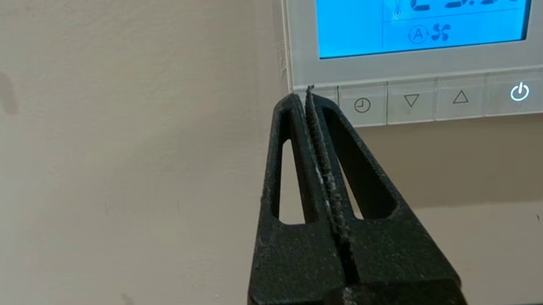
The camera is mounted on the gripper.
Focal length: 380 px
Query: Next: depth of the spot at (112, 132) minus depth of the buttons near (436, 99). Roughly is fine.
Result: 2 centimetres
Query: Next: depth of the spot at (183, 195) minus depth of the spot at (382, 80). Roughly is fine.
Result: 3 centimetres
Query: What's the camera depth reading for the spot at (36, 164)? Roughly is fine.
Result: 15 centimetres
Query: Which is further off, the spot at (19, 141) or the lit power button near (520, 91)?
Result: The spot at (19, 141)
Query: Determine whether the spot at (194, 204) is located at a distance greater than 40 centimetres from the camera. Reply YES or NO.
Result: NO
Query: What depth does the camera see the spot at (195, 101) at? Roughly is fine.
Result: 14 centimetres
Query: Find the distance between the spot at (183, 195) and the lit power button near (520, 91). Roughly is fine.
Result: 12 centimetres
